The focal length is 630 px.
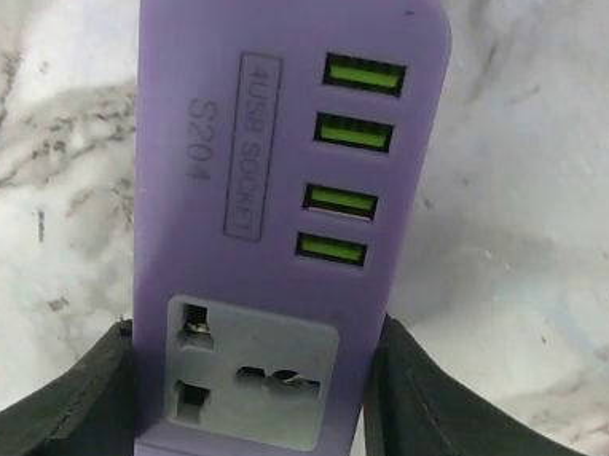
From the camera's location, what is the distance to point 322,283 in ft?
0.372

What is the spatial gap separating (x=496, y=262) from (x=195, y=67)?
0.081 m

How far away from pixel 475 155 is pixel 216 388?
0.238 ft

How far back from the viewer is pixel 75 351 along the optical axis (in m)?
0.172

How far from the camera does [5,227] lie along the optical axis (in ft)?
0.518

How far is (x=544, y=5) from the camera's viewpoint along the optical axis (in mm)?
120

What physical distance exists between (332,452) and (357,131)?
68 mm

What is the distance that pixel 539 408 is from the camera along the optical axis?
0.157m

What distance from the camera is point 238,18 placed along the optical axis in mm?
96

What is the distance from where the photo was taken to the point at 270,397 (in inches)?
4.93

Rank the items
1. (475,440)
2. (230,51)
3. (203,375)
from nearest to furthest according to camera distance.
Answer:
1. (475,440)
2. (230,51)
3. (203,375)

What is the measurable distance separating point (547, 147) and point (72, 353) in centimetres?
13.3

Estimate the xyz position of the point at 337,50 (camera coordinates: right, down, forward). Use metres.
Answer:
(0.005, -0.027, 0.096)

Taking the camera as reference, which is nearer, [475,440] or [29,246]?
[475,440]

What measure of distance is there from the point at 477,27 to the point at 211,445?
0.101 meters

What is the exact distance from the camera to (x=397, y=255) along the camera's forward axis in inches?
4.37

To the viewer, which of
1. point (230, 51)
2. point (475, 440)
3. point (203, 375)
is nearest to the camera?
point (475, 440)

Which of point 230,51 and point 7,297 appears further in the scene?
point 7,297

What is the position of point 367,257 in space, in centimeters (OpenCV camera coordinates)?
(1.1, 0.5, 11.0)

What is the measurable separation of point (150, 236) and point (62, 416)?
0.035m

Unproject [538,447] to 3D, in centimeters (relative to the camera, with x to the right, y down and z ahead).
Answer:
(2.8, 2.7, 7.5)

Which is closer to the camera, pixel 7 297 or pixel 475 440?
pixel 475 440

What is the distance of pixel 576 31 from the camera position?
12.0cm
